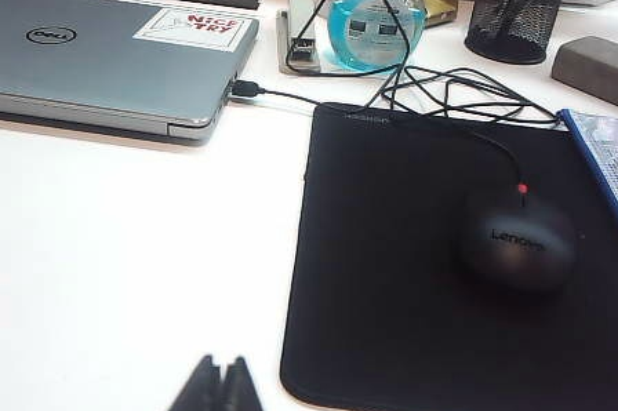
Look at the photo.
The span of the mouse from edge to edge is 5.9 centimetres.
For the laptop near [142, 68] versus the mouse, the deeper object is the laptop.
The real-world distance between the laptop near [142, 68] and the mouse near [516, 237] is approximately 30.7 centimetres.
